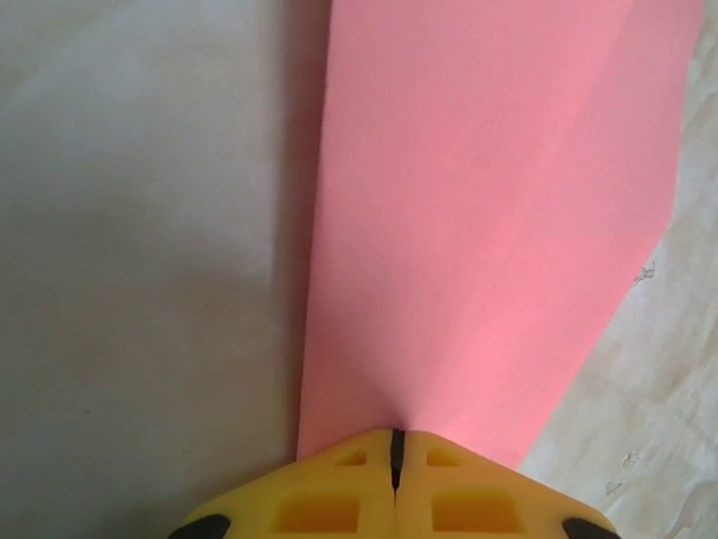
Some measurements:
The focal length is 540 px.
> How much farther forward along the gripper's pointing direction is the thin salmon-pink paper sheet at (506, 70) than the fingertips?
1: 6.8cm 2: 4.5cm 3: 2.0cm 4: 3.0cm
3
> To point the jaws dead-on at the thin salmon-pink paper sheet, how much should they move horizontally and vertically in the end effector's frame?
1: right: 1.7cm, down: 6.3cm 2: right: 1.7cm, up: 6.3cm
2
